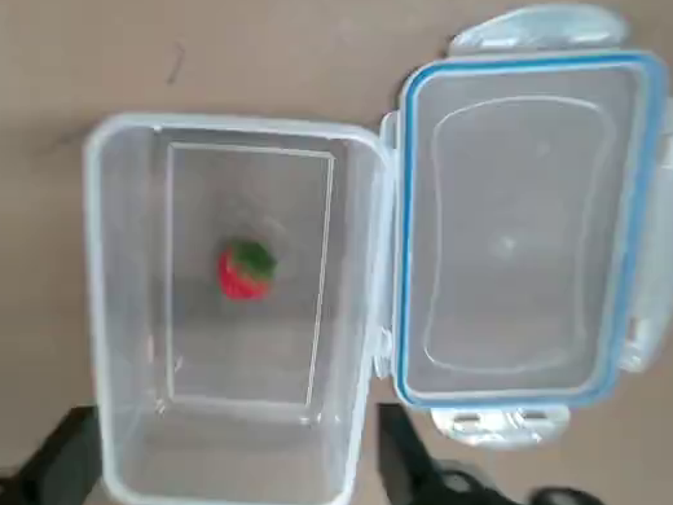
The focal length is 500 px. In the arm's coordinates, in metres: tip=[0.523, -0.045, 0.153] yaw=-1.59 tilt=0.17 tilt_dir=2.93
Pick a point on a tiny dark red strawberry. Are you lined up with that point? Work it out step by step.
Tiny dark red strawberry: at (243, 268)
Where the gripper would land: (262, 267)
Error right in the image ~ -0.010 m
Error up in the image ~ 0.000 m
Image right, in the arm's axes = (cos(yaw), sin(yaw)) = (cos(-1.59), sin(-1.59)) = (-0.019, -1.000)
Image up, in the arm's axes = (-sin(yaw), cos(yaw)) = (1.000, -0.019)
Move = error right * image right + error up * image up = -0.010 * (-0.019, -1.000) + 0.000 * (1.000, -0.019) = (0.000, 0.010) m
Goal = tip + move = (0.523, -0.045) + (0.000, 0.010) = (0.523, -0.035) m
Length of the move = sqrt(0.000**2 + 0.010**2) = 0.010 m
Lined up (within 0.02 m)? 0.010 < 0.02, so yes
